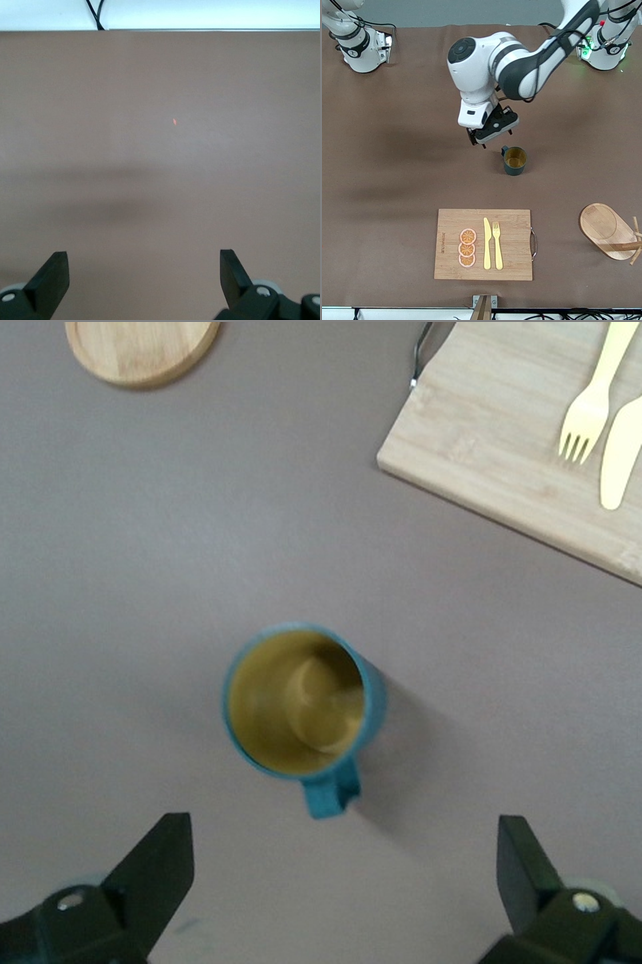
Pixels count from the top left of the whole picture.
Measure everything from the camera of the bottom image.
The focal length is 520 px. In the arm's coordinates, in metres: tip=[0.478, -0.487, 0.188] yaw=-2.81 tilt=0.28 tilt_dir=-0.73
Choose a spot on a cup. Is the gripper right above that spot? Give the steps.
Cup: pixel (297, 702)
Going straight down, the gripper lands at: (403, 781)
Error right in the picture ≈ -0.075 m
Error up in the picture ≈ 0.056 m
Picture right, in the arm's axes = (cos(yaw), sin(yaw)) = (cos(-2.81), sin(-2.81)) = (-0.946, -0.326)
Picture up, in the arm's axes = (-sin(yaw), cos(yaw)) = (0.326, -0.946)
Move = error right * picture right + error up * picture up = -0.075 * (-0.946, -0.326) + 0.056 * (0.326, -0.946) = (0.089, -0.029) m
Target = tip + move = (0.478, -0.487) + (0.089, -0.029) = (0.567, -0.516) m
Length of the move = sqrt(0.089^2 + (-0.029)^2) = 0.094 m
Lined up (within 0.02 m)? 0.094 >= 0.02, so no
